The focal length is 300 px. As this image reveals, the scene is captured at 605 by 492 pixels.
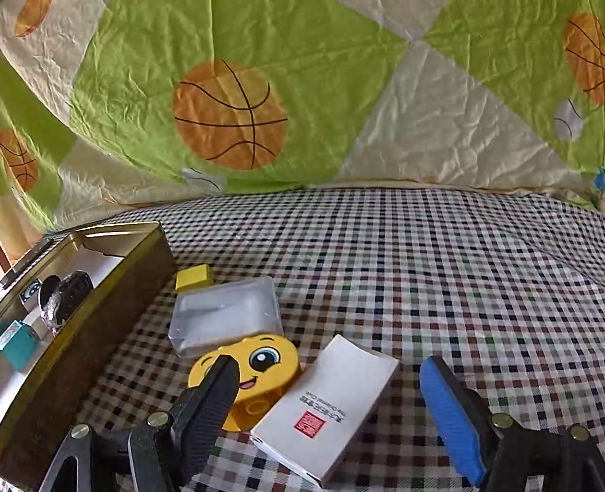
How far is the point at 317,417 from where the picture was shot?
0.12 m

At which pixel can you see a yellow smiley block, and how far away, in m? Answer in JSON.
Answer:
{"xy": [258, 363], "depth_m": 0.144}

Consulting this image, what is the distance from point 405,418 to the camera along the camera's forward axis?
134 mm

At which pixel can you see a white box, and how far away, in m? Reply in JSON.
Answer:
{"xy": [340, 407], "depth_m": 0.122}

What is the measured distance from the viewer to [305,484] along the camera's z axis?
0.11 meters

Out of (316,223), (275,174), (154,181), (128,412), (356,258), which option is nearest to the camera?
(128,412)

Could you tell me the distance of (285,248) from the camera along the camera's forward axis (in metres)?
0.30

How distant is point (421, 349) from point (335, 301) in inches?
3.03

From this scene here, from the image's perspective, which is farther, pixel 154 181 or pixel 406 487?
pixel 154 181

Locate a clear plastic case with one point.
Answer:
(224, 311)

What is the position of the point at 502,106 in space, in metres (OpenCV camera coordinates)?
(0.255, -0.195, 0.292)

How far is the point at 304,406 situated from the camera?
0.12 meters

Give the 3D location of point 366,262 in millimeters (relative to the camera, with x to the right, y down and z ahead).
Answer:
(57, 15, 261)

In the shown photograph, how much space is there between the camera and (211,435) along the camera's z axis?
0.07 m

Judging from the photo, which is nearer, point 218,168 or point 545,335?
point 545,335

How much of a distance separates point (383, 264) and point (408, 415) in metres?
0.14

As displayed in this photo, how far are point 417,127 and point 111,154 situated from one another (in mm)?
467

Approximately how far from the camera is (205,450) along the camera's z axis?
6.8cm

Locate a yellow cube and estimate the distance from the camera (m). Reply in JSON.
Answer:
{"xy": [193, 277], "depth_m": 0.227}

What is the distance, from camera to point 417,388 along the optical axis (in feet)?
0.49

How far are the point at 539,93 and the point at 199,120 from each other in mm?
465

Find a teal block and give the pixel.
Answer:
(18, 339)
